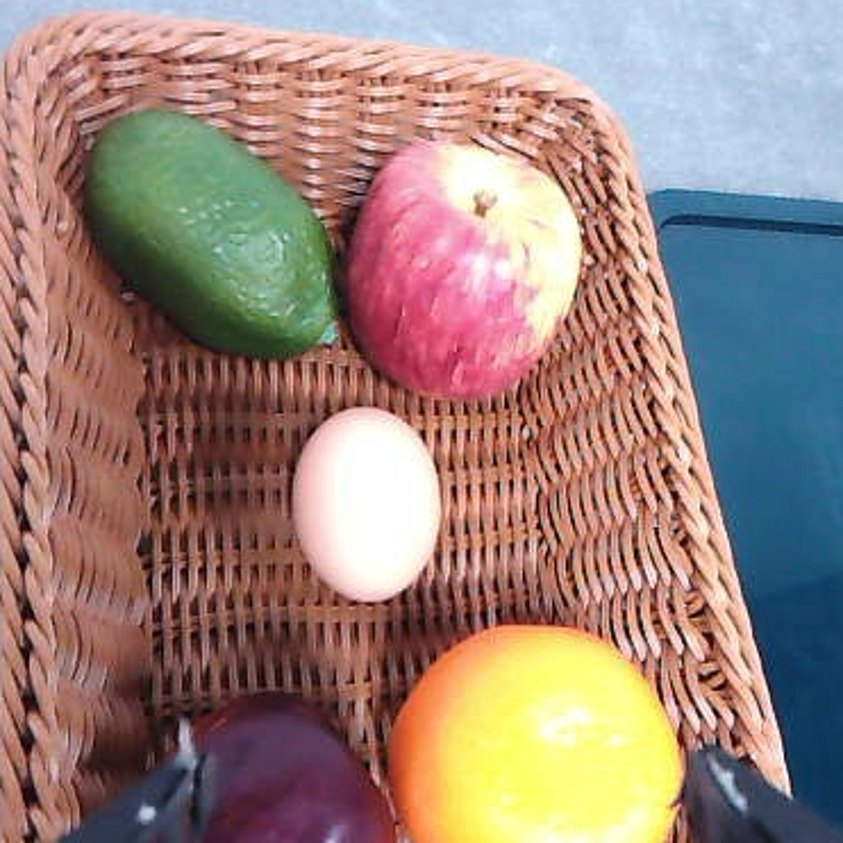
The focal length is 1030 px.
Prompt: Suppose the photo fades out column by column, beginning on the right. Is the basket seen at (160, 596) gone before the middle of the picture?
Response: no

Prompt: If the red-and-yellow apple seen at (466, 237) were nudged slightly leftward in the image, would it get farther sideways from the green fruit seen at (198, 226)?
Response: no

Prompt: Does moving the orange seen at (532, 744) a short way to the right in the image take it farther from the egg seen at (366, 482)?
Response: yes

Prompt: Suppose a pointer is wrongly resting on the orange seen at (532, 744) instead of the green fruit seen at (198, 226). To fix it, should it slide right or left in the picture?
Response: left

